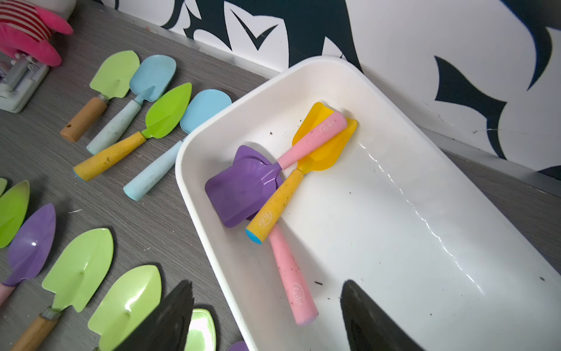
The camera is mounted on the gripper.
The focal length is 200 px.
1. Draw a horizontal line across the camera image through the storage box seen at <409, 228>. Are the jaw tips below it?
Yes.
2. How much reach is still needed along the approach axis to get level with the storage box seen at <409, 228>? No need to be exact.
0.13 metres.
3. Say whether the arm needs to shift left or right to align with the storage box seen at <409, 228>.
Right.
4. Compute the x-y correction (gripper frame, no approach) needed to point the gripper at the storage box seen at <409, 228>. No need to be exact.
0.17 metres to the right and 0.07 metres down.
